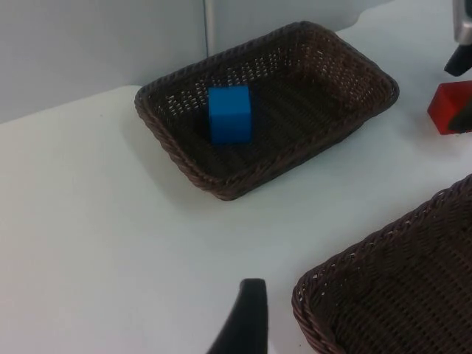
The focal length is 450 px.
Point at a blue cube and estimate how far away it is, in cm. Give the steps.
Pixel: (228, 102)
Endpoints: (228, 87), (232, 142)
Size in pixels = √((232 - 228)² + (142 - 87)²) = 55 px
Actual size ≈ 6.8 cm
Distance from the camera = focal length · actual size / size in pixels = 450 · 6.8 / 55 = 55.6 cm
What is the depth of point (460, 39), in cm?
45.1
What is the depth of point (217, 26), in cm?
66.4
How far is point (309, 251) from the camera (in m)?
0.503
